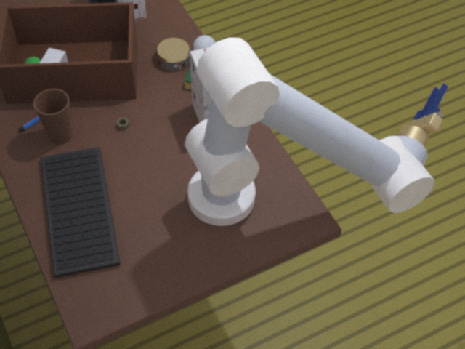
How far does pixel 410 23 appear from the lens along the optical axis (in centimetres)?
308.2

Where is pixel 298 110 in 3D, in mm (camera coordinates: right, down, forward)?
(118, -114, 1360)

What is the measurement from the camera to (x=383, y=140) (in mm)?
1534

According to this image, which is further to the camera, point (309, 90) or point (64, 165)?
point (309, 90)

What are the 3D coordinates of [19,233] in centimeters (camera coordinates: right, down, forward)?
(-69.3, 19.2, 245.7)

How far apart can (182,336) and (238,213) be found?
830 millimetres

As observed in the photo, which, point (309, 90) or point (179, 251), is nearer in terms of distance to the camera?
point (179, 251)

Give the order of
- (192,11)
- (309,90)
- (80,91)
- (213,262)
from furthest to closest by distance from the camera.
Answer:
(192,11)
(309,90)
(80,91)
(213,262)

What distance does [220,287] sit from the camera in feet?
4.899

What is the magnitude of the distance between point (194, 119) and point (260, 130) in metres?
0.154

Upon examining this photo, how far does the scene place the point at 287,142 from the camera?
8.863 ft

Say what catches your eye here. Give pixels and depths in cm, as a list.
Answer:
- can [173,54]: 181.1 cm
- keyboard [78,212]: 156.1 cm

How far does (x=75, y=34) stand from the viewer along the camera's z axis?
185.2 cm

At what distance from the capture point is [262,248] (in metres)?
1.532

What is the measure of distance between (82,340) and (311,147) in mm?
559

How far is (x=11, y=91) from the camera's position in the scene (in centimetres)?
172.4

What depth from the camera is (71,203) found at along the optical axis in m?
1.574

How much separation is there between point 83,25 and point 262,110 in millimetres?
693
